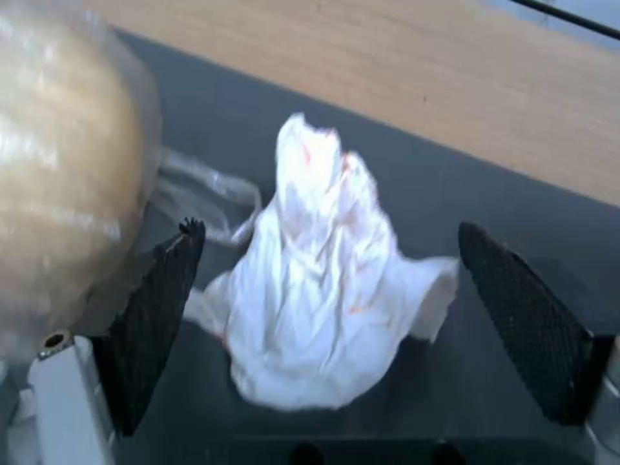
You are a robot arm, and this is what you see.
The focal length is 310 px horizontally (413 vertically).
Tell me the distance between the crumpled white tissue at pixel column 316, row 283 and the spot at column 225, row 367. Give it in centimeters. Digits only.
3.9
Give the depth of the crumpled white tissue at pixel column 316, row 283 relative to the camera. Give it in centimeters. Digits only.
9.5
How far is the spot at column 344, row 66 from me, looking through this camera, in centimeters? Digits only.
21.9
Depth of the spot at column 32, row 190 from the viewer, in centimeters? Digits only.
9.0
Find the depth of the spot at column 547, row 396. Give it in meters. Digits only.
0.081
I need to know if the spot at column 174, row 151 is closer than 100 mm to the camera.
no
